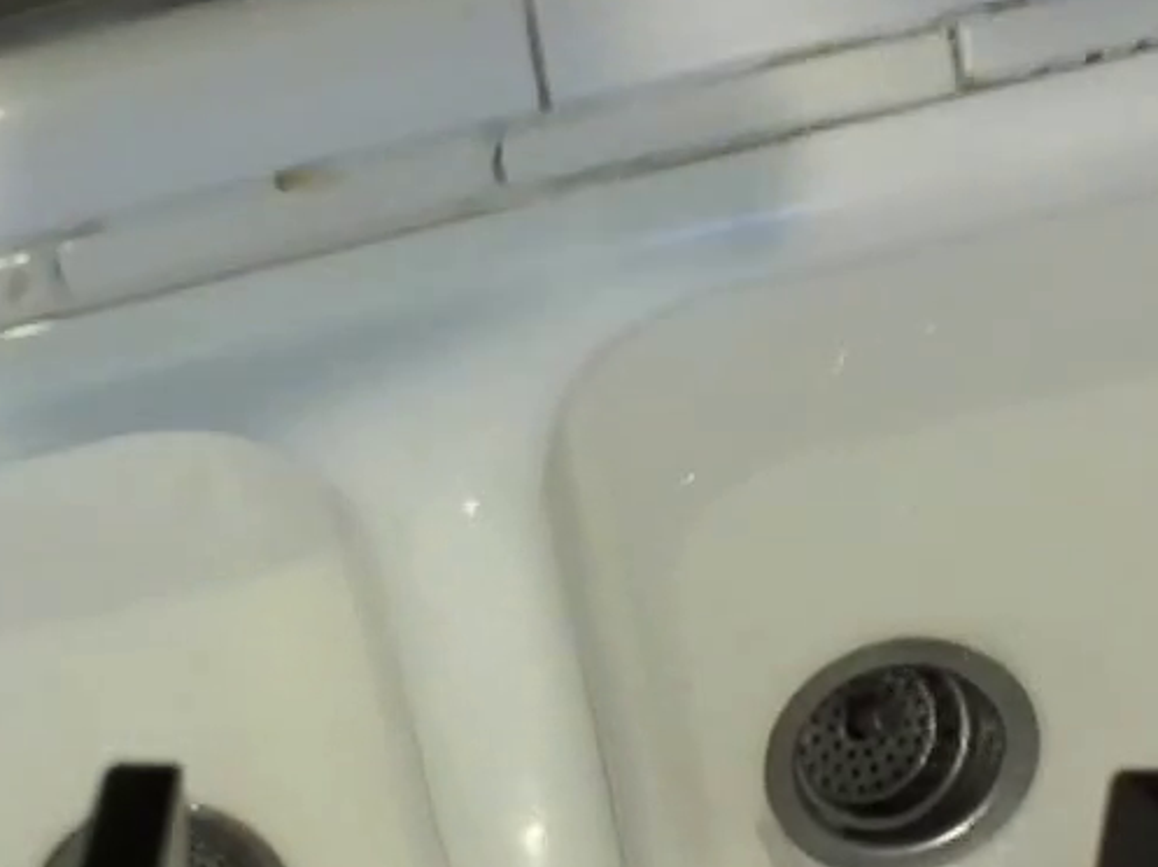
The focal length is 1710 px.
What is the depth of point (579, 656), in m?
0.507
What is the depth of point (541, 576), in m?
0.488
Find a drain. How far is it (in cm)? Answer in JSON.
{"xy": [907, 732], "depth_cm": 70.9}
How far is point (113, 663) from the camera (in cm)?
68.7
